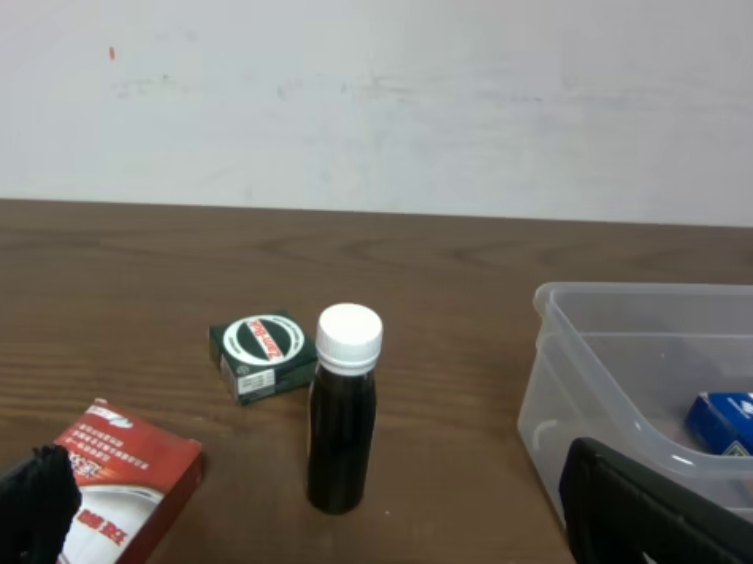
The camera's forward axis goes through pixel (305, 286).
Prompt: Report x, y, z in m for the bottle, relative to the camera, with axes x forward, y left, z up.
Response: (0.229, -0.020, -0.019)

